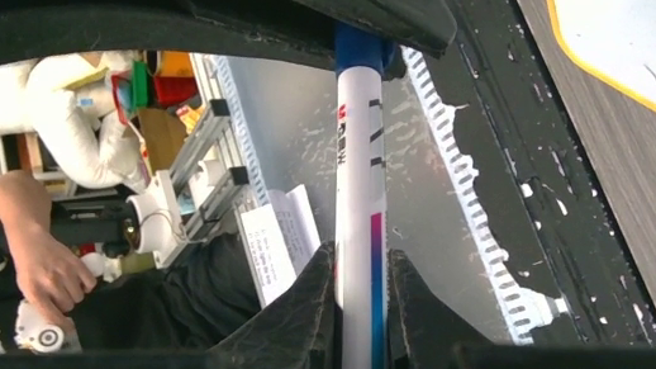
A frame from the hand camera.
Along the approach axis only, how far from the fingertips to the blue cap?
0.9 inches
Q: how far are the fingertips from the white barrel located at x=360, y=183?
1.8 inches
